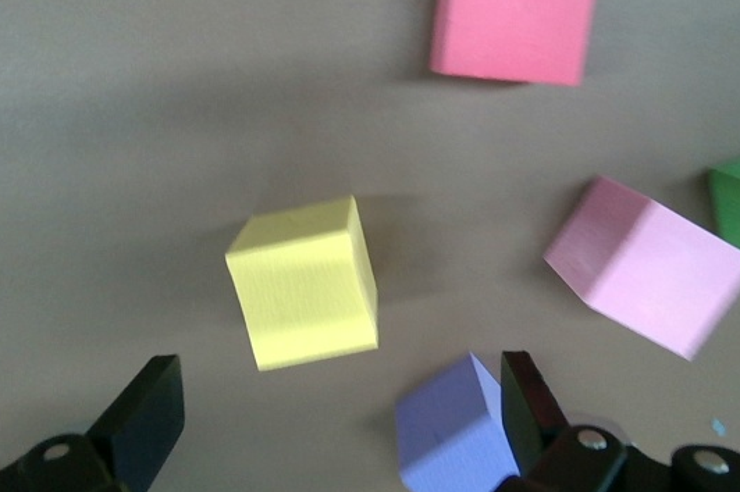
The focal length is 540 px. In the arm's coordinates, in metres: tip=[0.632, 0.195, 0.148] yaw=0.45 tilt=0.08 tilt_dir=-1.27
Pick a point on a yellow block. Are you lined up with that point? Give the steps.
Yellow block: pixel (305, 282)
Going straight down, the gripper lands at: (354, 260)
Gap right in the picture ≈ -0.023 m
Gap up in the picture ≈ -0.010 m
Picture right, in the arm's axes = (cos(yaw), sin(yaw)) = (cos(0.45), sin(0.45)) = (0.900, 0.435)
Picture up, in the arm's axes = (-sin(yaw), cos(yaw)) = (-0.435, 0.900)
Move = gap right × picture right + gap up × picture up = -0.023 × (0.900, 0.435) + (-0.010) × (-0.435, 0.900) = (-0.016, -0.019) m
New position = tip + move = (0.632, 0.195) + (-0.016, -0.019) = (0.616, 0.176) m
Length of the move = √((-0.016)² + (-0.019)²) = 0.025 m
Lined up (within 0.02 m)? 0.025 ≥ 0.02, so no
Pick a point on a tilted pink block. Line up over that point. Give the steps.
Tilted pink block: pixel (650, 264)
Going straight down, the gripper lands at: (354, 260)
Gap right in the picture ≈ 0.143 m
Gap up in the picture ≈ -0.008 m
Picture right, in the arm's axes = (cos(yaw), sin(yaw)) = (cos(0.45), sin(0.45)) = (0.900, 0.435)
Picture up, in the arm's axes = (-sin(yaw), cos(yaw)) = (-0.435, 0.900)
Move = gap right × picture right + gap up × picture up = 0.143 × (0.900, 0.435) + (-0.008) × (-0.435, 0.900) = (0.132, 0.055) m
New position = tip + move = (0.632, 0.195) + (0.132, 0.055) = (0.764, 0.250) m
Length of the move = √(0.132² + 0.055²) = 0.143 m
Already lined up (within 0.02 m)? 0.143 ≥ 0.02, so no
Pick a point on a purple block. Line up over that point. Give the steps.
Purple block: pixel (451, 435)
Going straight down, the gripper lands at: (354, 260)
Gap right in the picture ≈ 0.048 m
Gap up in the picture ≈ -0.104 m
Picture right, in the arm's axes = (cos(yaw), sin(yaw)) = (cos(0.45), sin(0.45)) = (0.900, 0.435)
Picture up, in the arm's axes = (-sin(yaw), cos(yaw)) = (-0.435, 0.900)
Move = gap right × picture right + gap up × picture up = 0.048 × (0.900, 0.435) + (-0.104) × (-0.435, 0.900) = (0.088, -0.073) m
New position = tip + move = (0.632, 0.195) + (0.088, -0.073) = (0.720, 0.122) m
Length of the move = √(0.088² + (-0.073)²) = 0.114 m
Already lined up (within 0.02 m)? 0.114 ≥ 0.02, so no
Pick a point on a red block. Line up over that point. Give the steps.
Red block: pixel (516, 9)
Going straight down, the gripper lands at: (354, 260)
Gap right in the picture ≈ 0.071 m
Gap up in the picture ≈ 0.111 m
Picture right, in the arm's axes = (cos(yaw), sin(yaw)) = (cos(0.45), sin(0.45)) = (0.900, 0.435)
Picture up, in the arm's axes = (-sin(yaw), cos(yaw)) = (-0.435, 0.900)
Move = gap right × picture right + gap up × picture up = 0.071 × (0.900, 0.435) + 0.111 × (-0.435, 0.900) = (0.016, 0.131) m
New position = tip + move = (0.632, 0.195) + (0.016, 0.131) = (0.648, 0.326) m
Length of the move = √(0.016² + 0.131²) = 0.132 m
Already lined up (within 0.02 m)? 0.132 ≥ 0.02, so no
